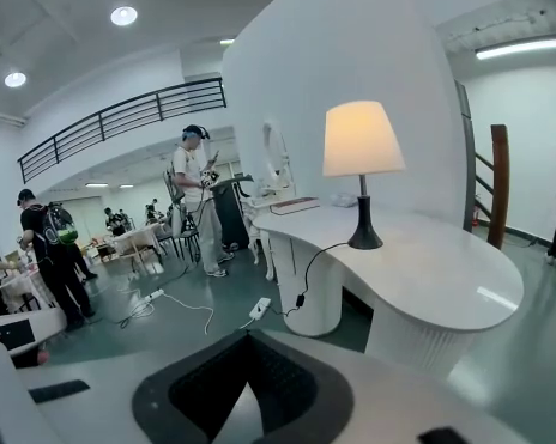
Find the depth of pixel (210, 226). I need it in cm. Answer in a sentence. Looking through the camera, pixel (210, 226) is about 201.3 centimeters away.
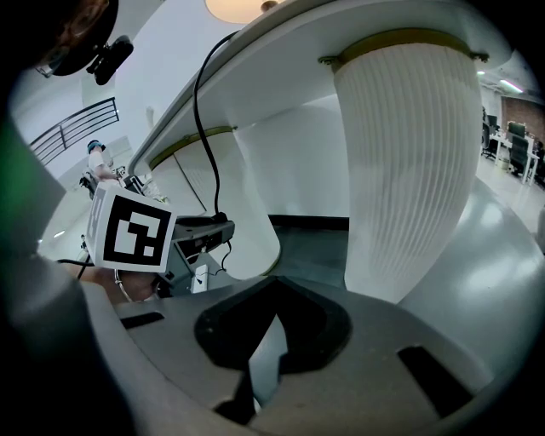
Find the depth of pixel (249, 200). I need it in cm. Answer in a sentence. Looking through the camera, pixel (249, 200) is about 54.1 centimeters away.
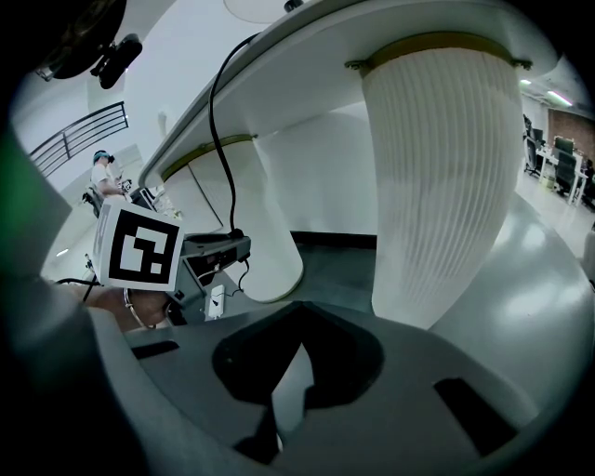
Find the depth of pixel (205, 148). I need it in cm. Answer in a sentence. Looking through the camera, pixel (205, 148) is about 32.5 centimeters away.
